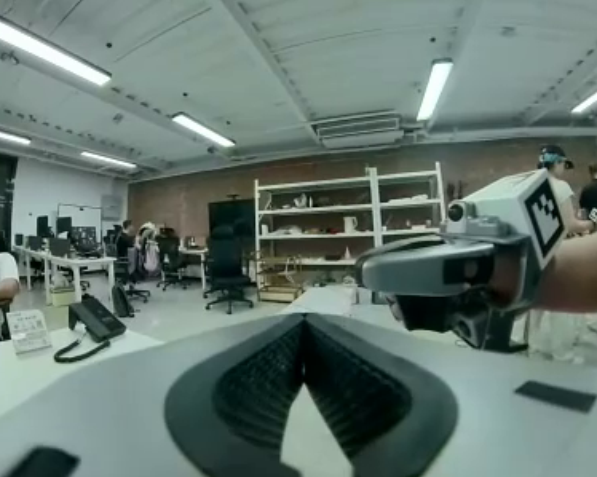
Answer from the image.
Query: Estimate depth: the surface at column 476, row 32. Round it. Answer in a sentence.
Result: The surface at column 476, row 32 has a depth from the camera of 1.3m.
Query: i need the depth for the surface at column 158, row 300
Round it. Answer in a sentence.
Result: In camera coordinates, the surface at column 158, row 300 has a depth of 3.7m.
Query: Range to the surface at column 342, row 134? Round it. Answer in a sentence.
Result: Relative to the camera, the surface at column 342, row 134 sits at a depth of 3.5m.
Query: What's the straight distance from the surface at column 158, row 300 over to the surface at column 458, row 228? Round it. Answer in a sentence.
Result: The surface at column 458, row 228 lies at a distance from the surface at column 158, row 300 of about 4.4m.
Query: Who's farther from the camera here, the surface at column 458, row 228 or the surface at column 508, row 110? Answer in a sentence.
Result: Checking the surface at column 458, row 228 against the surface at column 508, row 110, the farther from the camera turns out to be the surface at column 508, row 110.
Query: Work out how far the surface at column 245, row 173 is from the camera's viewpoint. Round it. Answer in a sentence.
Result: The range from the camera to the surface at column 245, row 173 is 4.6m.
